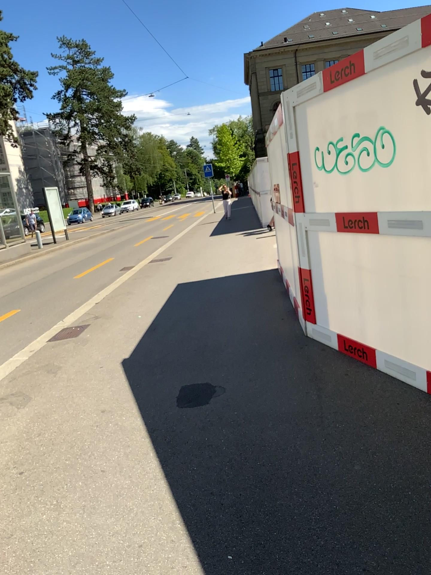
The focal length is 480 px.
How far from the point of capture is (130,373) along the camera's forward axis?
4133mm

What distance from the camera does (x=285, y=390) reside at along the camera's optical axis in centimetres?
336

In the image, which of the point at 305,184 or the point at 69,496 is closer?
the point at 69,496

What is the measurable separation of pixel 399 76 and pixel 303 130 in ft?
3.94

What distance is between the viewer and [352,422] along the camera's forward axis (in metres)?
2.79

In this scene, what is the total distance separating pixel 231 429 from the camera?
2939 mm

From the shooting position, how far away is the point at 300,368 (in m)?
3.72

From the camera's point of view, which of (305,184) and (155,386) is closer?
(155,386)

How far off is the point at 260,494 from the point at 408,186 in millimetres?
1884

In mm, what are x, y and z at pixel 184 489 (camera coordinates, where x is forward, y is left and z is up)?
(2398, 161, -1014)

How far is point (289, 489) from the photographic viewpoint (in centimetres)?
228

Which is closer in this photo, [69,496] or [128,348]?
[69,496]

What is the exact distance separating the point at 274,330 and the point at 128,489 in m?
2.58

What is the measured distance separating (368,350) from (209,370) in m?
1.26

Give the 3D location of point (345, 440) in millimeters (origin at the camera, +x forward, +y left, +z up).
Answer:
(2617, -702, -838)

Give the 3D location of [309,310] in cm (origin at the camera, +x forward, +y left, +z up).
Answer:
(443, -86, -22)

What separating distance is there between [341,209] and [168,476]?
2.18 m

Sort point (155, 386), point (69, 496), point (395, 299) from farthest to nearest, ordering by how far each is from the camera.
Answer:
point (155, 386), point (395, 299), point (69, 496)

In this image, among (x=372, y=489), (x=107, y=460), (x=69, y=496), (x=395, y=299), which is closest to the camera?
(x=372, y=489)

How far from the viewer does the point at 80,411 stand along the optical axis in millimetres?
3559

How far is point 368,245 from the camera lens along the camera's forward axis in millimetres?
3346

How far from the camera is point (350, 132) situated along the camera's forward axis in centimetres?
326

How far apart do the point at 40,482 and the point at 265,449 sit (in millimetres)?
1255
